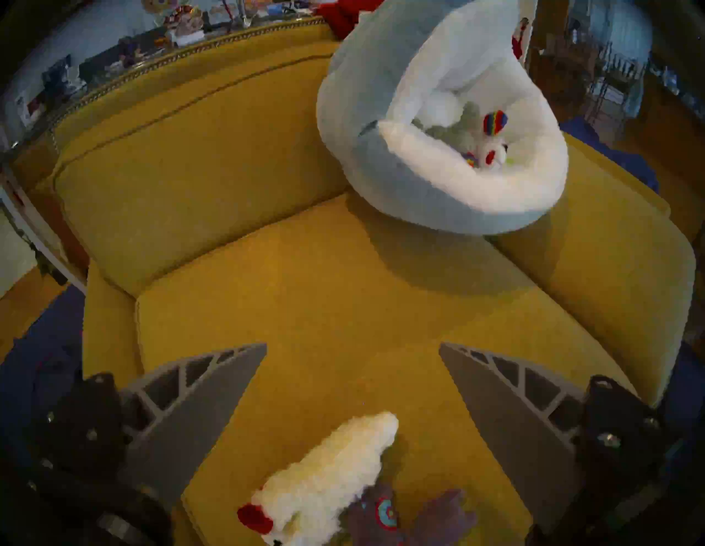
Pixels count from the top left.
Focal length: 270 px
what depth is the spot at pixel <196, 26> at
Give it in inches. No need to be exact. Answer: 46 inches
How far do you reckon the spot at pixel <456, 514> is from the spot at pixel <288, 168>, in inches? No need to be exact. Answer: 21 inches
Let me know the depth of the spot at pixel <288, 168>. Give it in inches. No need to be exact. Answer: 19 inches
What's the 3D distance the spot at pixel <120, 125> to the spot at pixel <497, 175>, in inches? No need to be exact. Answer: 24 inches
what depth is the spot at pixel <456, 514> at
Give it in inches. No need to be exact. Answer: 8 inches
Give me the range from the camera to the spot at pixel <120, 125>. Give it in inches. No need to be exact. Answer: 15 inches
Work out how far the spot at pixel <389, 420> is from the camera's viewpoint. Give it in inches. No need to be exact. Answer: 9 inches
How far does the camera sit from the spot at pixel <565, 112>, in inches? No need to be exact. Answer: 100 inches
